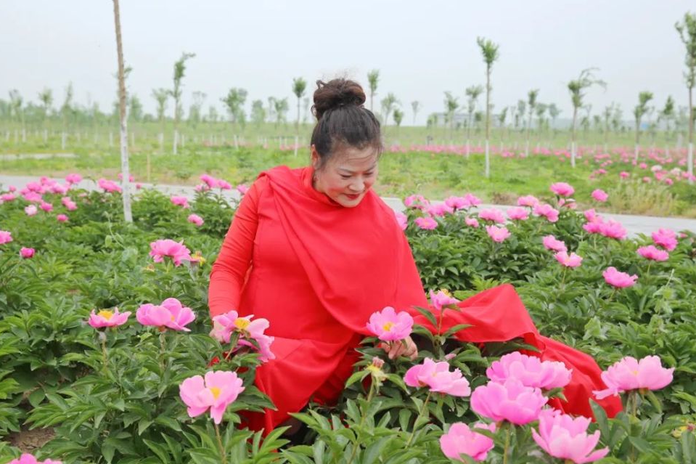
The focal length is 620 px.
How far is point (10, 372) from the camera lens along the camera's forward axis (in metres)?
2.33

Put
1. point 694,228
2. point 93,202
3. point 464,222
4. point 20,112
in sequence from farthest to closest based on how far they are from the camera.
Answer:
point 20,112 > point 694,228 > point 93,202 > point 464,222

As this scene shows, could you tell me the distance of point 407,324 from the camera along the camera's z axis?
1699 millimetres

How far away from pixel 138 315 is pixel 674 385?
7.15 feet

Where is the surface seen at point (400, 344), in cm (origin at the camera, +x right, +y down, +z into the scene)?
(16, 33, 181)

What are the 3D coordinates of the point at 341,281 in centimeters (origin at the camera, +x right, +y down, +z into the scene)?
(-2, 17, 207)

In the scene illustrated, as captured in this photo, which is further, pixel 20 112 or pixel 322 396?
pixel 20 112

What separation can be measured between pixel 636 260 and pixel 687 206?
7.55 metres

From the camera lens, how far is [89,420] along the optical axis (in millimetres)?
1720

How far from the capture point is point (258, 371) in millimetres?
1762

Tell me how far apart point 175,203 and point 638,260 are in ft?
12.3

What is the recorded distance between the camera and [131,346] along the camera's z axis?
2.58 metres

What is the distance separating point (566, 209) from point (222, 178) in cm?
1125

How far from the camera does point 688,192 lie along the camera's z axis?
1074 cm

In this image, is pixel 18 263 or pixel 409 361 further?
pixel 18 263

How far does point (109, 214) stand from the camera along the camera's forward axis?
5457 millimetres

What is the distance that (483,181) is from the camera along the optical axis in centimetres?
1388

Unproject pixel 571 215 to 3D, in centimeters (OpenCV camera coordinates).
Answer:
(174, -13, 480)

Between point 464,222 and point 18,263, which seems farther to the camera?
point 464,222

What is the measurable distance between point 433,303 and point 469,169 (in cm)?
1505

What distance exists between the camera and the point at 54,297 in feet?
9.62

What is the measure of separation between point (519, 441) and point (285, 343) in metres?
1.03

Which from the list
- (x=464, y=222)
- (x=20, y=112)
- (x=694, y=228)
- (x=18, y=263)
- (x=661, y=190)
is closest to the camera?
(x=18, y=263)
